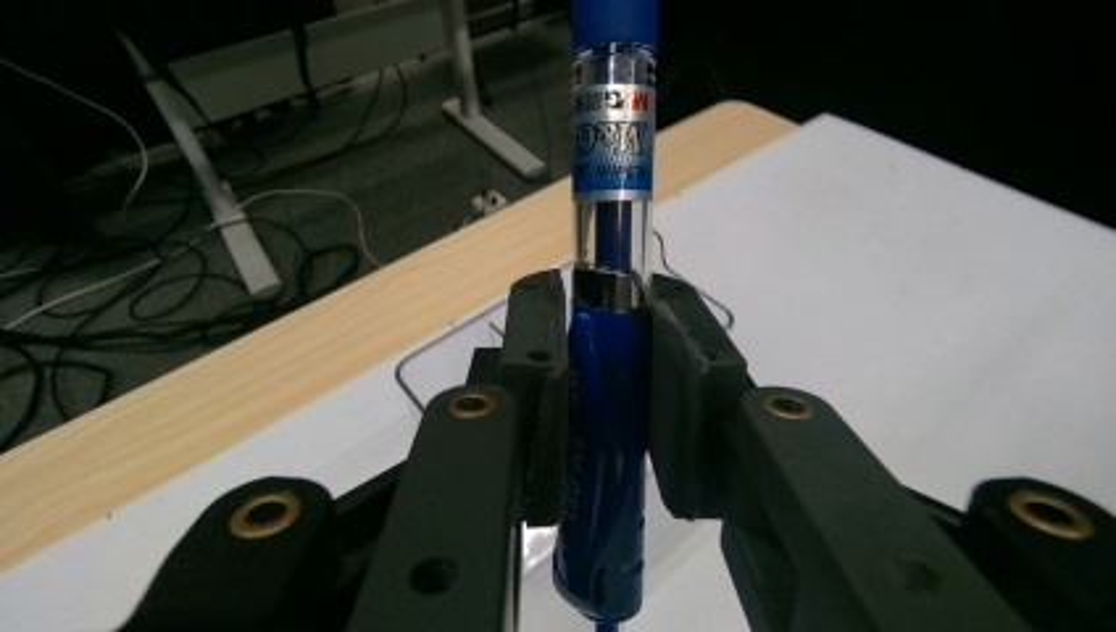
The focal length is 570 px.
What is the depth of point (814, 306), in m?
0.358
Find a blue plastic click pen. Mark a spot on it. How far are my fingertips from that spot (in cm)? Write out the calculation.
Where the fingertips would meet: pixel (609, 326), depth ≈ 11.2 cm
Blue plastic click pen: pixel (598, 549), depth ≈ 10.0 cm
Forward = object depth − fingertip depth = 10.0 − 11.2 = -1.2 cm
Right of the fingertips ≈ -0.3 cm
Down from the fingertips ≈ 3.9 cm
Straight-line distance = √(forward² + right² + down²) = √((-1.2)² + (-0.3)² + 3.9²) = 4.1 cm
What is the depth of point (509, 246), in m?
0.439
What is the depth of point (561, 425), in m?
0.084
